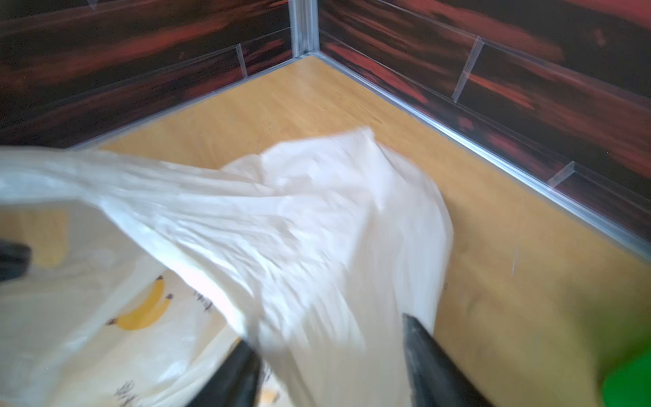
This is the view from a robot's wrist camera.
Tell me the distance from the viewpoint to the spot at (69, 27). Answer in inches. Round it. Close to 15 in.
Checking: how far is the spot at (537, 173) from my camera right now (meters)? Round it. Its depth is about 0.42 m.
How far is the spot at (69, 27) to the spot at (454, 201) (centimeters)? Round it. Straight line: 70 cm.
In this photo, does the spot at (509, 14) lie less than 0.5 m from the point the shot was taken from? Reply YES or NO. YES
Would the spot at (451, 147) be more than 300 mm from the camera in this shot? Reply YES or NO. YES
